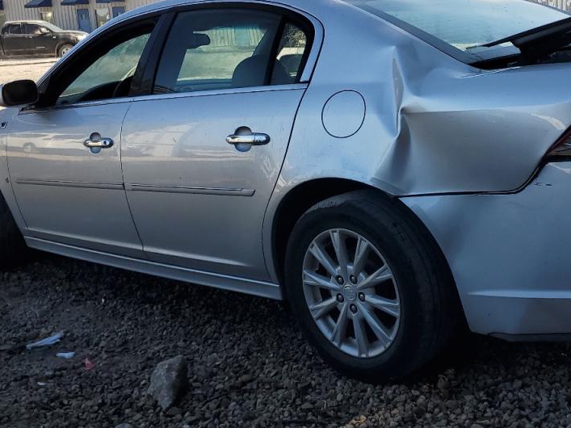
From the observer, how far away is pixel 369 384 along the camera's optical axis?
3054 mm

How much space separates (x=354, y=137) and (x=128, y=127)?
4.42 feet

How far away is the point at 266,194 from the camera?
3137 mm

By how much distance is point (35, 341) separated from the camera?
3941 mm

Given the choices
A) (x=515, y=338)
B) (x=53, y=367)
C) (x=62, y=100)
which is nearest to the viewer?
(x=515, y=338)

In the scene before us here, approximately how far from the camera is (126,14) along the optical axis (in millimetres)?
3997

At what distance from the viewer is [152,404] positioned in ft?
10.4

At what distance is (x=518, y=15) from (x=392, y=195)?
134 centimetres

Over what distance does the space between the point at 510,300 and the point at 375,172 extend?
640mm

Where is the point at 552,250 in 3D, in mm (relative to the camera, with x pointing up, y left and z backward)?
(-118, -847, -2393)

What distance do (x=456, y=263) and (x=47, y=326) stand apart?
2352 mm

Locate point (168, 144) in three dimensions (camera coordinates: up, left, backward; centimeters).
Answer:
(31, 51, -351)

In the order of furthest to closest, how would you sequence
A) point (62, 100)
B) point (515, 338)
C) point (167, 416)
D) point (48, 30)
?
point (48, 30) → point (62, 100) → point (167, 416) → point (515, 338)

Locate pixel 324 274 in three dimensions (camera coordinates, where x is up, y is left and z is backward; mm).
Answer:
(-239, -154, -3060)

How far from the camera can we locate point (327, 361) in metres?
3.15

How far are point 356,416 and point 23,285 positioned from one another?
260cm

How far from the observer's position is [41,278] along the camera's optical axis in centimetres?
486

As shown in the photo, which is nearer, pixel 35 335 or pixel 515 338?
pixel 515 338

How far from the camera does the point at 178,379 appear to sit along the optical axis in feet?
10.5

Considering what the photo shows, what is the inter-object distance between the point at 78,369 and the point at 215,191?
1.01 m

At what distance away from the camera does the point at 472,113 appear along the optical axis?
249 centimetres

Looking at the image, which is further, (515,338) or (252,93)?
(252,93)

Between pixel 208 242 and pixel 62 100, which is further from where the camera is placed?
pixel 62 100
